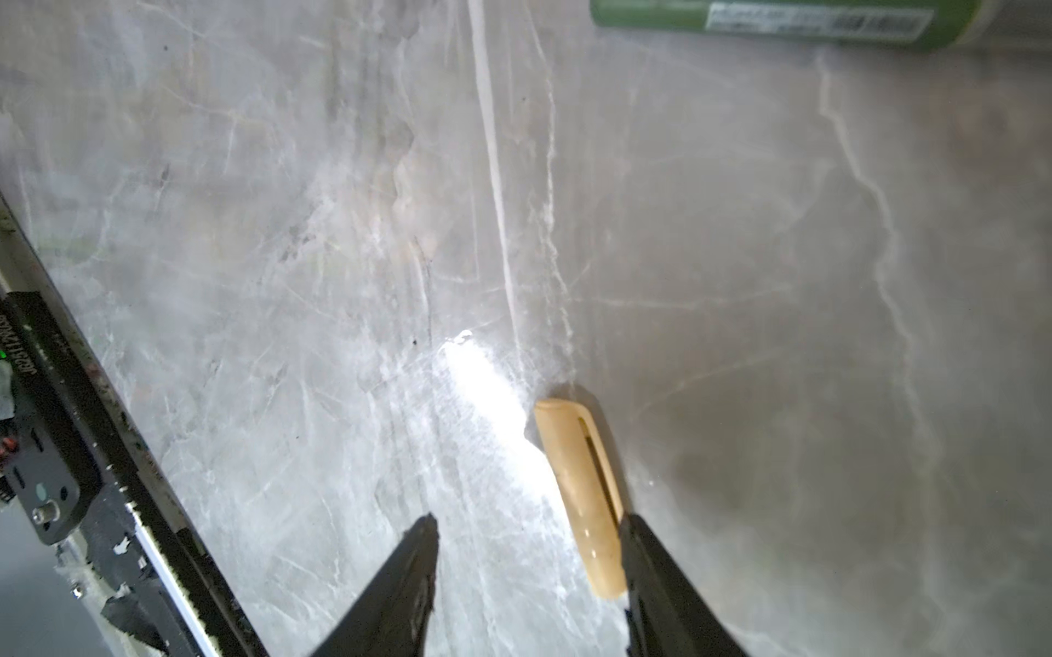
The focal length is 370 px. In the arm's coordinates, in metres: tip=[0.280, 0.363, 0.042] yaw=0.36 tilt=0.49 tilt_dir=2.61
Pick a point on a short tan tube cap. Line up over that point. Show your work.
Short tan tube cap: at (582, 494)
Where the gripper would land: (552, 485)
Offset right in the picture ≈ 0.010 m
Offset up in the picture ≈ 0.001 m
Picture right, in the arm's axes = (cos(yaw), sin(yaw)) = (cos(0.36), sin(0.36)) = (0.936, 0.352)
Picture up, in the arm's axes = (-sin(yaw), cos(yaw)) = (-0.352, 0.936)
Move = offset right × picture right + offset up × picture up = 0.010 × (0.936, 0.352) + 0.001 × (-0.352, 0.936) = (0.009, 0.004) m
New position = tip + move = (0.280, 0.363) + (0.009, 0.004) = (0.289, 0.367) m
Distance to move = √(0.009² + 0.004²) = 0.010 m
Lined up before the move (within 0.02 m)? 0.010 < 0.02, so yes
